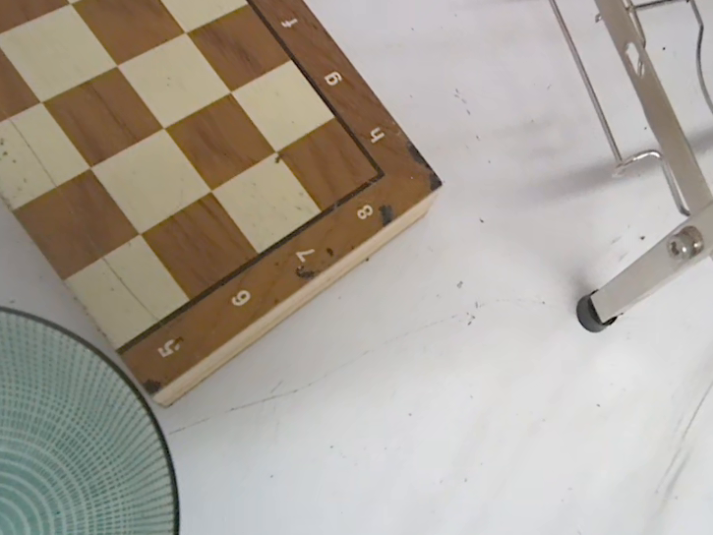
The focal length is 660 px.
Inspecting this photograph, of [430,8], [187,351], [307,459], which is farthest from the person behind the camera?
[430,8]

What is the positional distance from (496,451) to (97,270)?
0.151 meters

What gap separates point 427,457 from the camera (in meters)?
0.252

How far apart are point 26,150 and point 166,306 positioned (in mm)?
63

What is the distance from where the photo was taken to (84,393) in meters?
0.205

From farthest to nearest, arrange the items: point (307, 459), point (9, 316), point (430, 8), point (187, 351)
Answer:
point (430, 8), point (307, 459), point (187, 351), point (9, 316)

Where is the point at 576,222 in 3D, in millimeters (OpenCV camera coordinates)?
(102, -19, 291)

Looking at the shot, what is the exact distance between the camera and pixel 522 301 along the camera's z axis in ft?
0.906

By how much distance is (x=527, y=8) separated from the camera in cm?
32.2

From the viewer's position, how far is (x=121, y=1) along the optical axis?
258mm

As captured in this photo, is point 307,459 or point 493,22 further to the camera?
point 493,22

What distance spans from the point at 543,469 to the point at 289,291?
119 mm

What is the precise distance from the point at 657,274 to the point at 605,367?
6.7 cm

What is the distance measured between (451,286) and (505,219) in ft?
0.129

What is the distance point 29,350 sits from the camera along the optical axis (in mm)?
201

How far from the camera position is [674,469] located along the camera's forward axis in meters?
0.262

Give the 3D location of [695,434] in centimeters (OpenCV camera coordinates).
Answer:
(15.0, 6.9, 26.7)

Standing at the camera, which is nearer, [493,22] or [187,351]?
[187,351]

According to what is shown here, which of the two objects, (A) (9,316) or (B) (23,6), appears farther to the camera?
(B) (23,6)

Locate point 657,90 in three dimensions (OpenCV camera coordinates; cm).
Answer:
(10.3, -5.6, 21.0)

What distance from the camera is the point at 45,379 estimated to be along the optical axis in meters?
0.208

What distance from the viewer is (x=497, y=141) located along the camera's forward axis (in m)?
0.298

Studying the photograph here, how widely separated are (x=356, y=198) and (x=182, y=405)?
0.091 m
